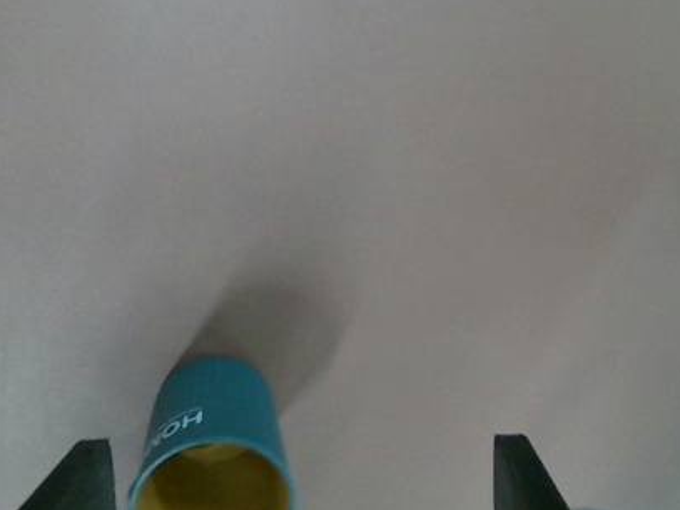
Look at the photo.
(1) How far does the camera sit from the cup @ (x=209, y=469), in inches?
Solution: 15.7 in
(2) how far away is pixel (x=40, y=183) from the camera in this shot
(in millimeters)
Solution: 357 mm
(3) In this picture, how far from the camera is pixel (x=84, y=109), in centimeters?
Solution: 34.9 cm
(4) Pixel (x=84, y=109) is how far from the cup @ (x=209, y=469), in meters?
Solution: 0.223 m
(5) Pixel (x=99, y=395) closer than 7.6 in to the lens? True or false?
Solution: false
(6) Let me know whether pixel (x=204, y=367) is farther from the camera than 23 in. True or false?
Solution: false
